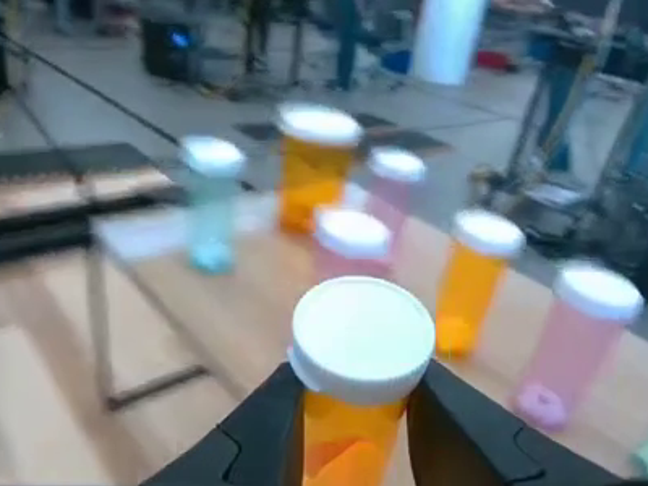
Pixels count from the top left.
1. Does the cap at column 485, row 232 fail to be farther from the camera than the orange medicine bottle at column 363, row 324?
no
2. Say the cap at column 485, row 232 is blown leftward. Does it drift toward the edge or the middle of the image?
the middle
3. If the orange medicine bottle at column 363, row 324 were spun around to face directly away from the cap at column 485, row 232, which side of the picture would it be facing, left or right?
left
